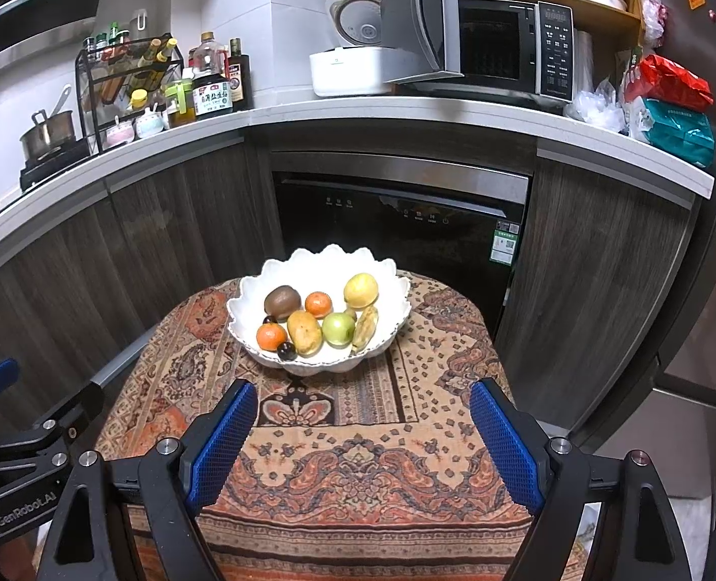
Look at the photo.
Query: Which is farther away in this picture, the pale grey countertop at (409, 113) or the black built-in dishwasher at (399, 221)?
Result: Looking at the pale grey countertop at (409, 113) and the black built-in dishwasher at (399, 221), the one further back is the black built-in dishwasher.
Query: Which is closest to the camera between the surface at (411, 513) and the open black microwave at (489, 44)?
Result: Between the surface at (411, 513) and the open black microwave at (489, 44), the one more in the foreground is the surface at (411, 513).
Query: Straight-line distance, the open black microwave at (489, 44) to the surface at (497, 218) (mm)?
Result: The Euclidean distance from the open black microwave at (489, 44) to the surface at (497, 218) measures 439 mm.
